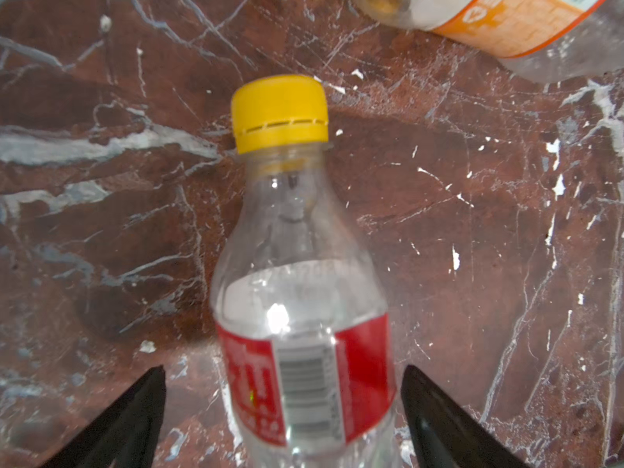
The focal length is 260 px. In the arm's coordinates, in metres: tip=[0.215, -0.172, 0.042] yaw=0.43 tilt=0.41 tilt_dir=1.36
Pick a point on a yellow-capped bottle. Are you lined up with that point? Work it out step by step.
Yellow-capped bottle: at (298, 324)
Spot straight below the gripper: (280, 384)
Error right in the image ~ -0.002 m
Error up in the image ~ 0.033 m
Image right, in the arm's axes = (cos(yaw), sin(yaw)) = (cos(0.43), sin(0.43)) = (0.909, 0.417)
Image up, in the arm's axes = (-sin(yaw), cos(yaw)) = (-0.417, 0.909)
Move = error right * image right + error up * image up = -0.002 * (0.909, 0.417) + 0.033 * (-0.417, 0.909) = (-0.016, 0.029) m
New position = tip + move = (0.215, -0.172) + (-0.016, 0.029) = (0.199, -0.143) m
Distance to move = sqrt((-0.016)**2 + 0.029**2) = 0.033 m
Lined up (within 0.02 m)? 0.033 >= 0.02, so no
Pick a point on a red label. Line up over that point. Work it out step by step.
Red label: at (363, 365)
Spot straight below the gripper: (280, 384)
Error right in the image ~ 0.015 m
Error up in the image ~ 0.022 m
Image right, in the arm's axes = (cos(yaw), sin(yaw)) = (cos(0.43), sin(0.43)) = (0.909, 0.417)
Image up, in the arm's axes = (-sin(yaw), cos(yaw)) = (-0.417, 0.909)
Move = error right * image right + error up * image up = 0.015 * (0.909, 0.417) + 0.022 * (-0.417, 0.909) = (0.004, 0.026) m
New position = tip + move = (0.215, -0.172) + (0.004, 0.026) = (0.219, -0.146) m
Distance to move = sqrt(0.004**2 + 0.026**2) = 0.026 m
Lined up before moving (within 0.02 m)? 0.026 >= 0.02, so no
